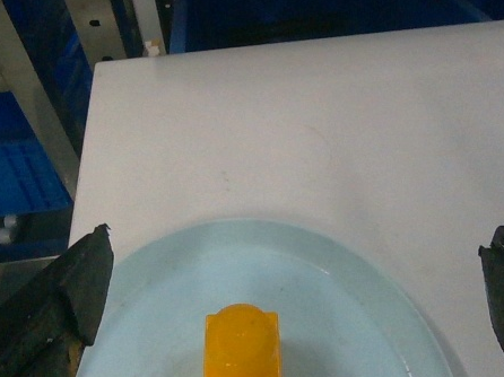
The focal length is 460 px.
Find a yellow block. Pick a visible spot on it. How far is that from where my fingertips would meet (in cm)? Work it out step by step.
Where the fingertips would meet: at (295, 250), depth ≈ 10.0 cm
Yellow block: at (240, 358), depth ≈ 16.8 cm
Ahead = object depth − fingertip depth = 16.8 − 10.0 = 6.8 cm
Right of the fingertips ≈ -1.5 cm
Down from the fingertips ≈ 5.6 cm
Distance = √(ahead² + right² + down²) = √(6.8² + (-1.5)² + 5.6²) = 8.9 cm
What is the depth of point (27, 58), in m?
0.482
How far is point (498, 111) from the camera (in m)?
0.330
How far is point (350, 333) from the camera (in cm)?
22.0
